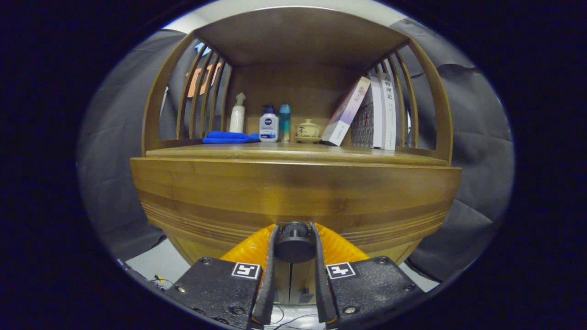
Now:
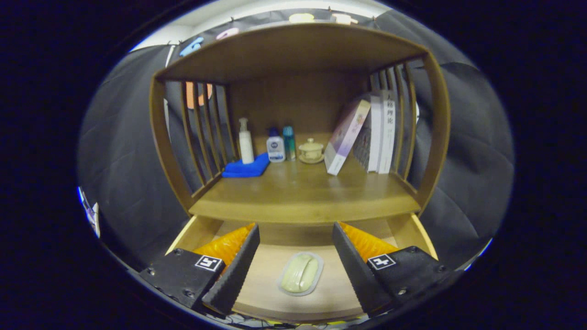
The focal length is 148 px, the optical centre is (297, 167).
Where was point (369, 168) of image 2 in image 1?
[374, 144]
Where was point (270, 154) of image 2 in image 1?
[262, 131]
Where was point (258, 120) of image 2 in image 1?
[256, 102]
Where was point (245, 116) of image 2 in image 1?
[243, 92]
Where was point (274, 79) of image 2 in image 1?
[280, 66]
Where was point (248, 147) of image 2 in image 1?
[239, 120]
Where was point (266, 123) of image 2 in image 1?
[263, 103]
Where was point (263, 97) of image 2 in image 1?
[266, 80]
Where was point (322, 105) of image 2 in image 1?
[321, 92]
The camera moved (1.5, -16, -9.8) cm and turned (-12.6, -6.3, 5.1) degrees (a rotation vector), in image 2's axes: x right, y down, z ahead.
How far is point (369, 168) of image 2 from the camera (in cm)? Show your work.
Same point in image 1: (374, 144)
Lens distortion: too large to triangulate
Depth: about 38.9 cm
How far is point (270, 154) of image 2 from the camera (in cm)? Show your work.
Same point in image 1: (262, 131)
Lens distortion: too large to triangulate
Depth: about 51.2 cm
